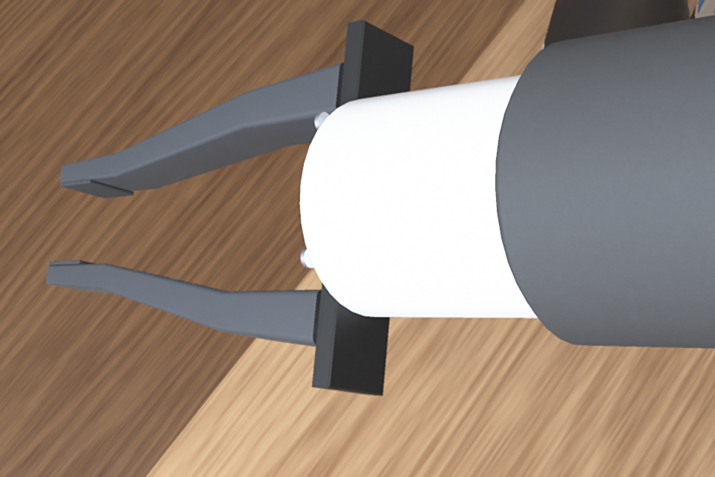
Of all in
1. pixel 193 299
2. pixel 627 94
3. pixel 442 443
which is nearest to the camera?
pixel 627 94

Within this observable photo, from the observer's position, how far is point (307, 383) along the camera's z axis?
58.1 cm

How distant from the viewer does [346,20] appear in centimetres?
140.6

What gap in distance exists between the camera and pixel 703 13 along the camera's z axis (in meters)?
0.601

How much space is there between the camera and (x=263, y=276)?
128.1cm

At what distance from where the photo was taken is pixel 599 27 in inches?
18.60

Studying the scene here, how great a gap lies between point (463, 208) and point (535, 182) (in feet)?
0.076

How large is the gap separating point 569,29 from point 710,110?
28.5 centimetres

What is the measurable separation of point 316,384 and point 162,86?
1.126 meters

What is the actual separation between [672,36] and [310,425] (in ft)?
1.241

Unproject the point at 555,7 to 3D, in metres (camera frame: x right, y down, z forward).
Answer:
(0.085, -0.099, 0.500)

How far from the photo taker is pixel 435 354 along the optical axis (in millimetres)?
586

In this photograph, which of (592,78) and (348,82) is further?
(348,82)

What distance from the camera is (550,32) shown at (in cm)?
50.2

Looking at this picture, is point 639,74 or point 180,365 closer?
point 639,74

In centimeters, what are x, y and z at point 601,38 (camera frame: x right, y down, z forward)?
(5.1, -4.2, 24.4)

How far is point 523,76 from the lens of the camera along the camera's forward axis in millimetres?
244

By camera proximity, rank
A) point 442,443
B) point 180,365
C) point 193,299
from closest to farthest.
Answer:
point 193,299
point 442,443
point 180,365

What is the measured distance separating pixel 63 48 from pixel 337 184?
46.84 inches

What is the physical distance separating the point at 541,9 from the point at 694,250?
0.473 meters

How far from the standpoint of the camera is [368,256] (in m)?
0.270

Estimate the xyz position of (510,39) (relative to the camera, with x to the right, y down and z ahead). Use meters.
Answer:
(0.086, -0.112, 0.657)

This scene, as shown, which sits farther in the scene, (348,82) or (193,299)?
(193,299)
